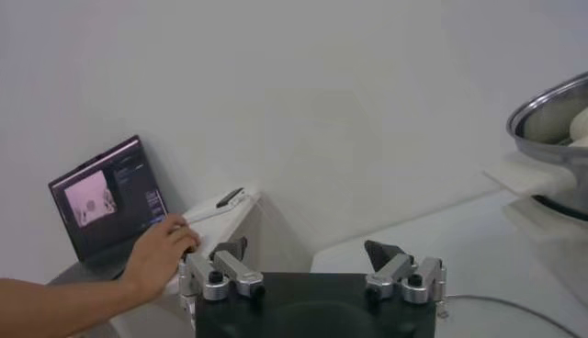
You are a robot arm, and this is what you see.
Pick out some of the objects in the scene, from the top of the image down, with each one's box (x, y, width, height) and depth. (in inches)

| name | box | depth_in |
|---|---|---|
| silver metal pot | [507, 73, 81, 147] | 15.2 |
| laptop | [49, 136, 118, 148] | 31.3 |

